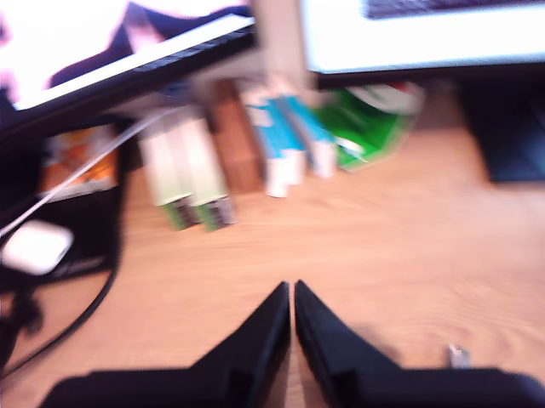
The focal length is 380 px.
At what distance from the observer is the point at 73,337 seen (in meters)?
0.361

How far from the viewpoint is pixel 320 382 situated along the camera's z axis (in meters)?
0.084

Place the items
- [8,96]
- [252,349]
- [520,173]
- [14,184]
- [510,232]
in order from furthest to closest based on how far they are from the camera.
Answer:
[14,184], [520,173], [510,232], [8,96], [252,349]

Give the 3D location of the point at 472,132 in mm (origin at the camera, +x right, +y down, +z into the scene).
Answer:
(224, -94, 456)

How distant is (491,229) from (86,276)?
409 millimetres

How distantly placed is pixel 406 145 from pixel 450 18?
16.5 cm

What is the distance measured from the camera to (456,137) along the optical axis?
0.456m

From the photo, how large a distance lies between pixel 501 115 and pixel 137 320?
0.459 m

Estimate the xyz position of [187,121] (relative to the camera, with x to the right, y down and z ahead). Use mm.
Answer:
(-110, -106, 451)

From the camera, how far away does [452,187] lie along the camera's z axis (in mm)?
414

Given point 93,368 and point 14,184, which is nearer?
point 93,368

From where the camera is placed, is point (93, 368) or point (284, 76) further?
point (284, 76)

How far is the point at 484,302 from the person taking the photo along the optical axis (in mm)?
336

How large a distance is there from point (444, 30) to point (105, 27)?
0.280 metres

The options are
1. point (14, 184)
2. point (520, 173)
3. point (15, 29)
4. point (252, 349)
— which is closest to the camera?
point (252, 349)

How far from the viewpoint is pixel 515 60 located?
336 millimetres

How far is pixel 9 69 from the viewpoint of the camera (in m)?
0.307

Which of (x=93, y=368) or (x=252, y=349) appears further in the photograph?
(x=93, y=368)

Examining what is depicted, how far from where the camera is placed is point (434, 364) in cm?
31.1

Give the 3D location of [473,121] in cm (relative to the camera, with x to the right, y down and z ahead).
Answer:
(22.5, -10.7, 45.7)

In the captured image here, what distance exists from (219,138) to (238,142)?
0.026 m

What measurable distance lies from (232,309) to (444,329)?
186mm

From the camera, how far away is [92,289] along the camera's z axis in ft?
1.279
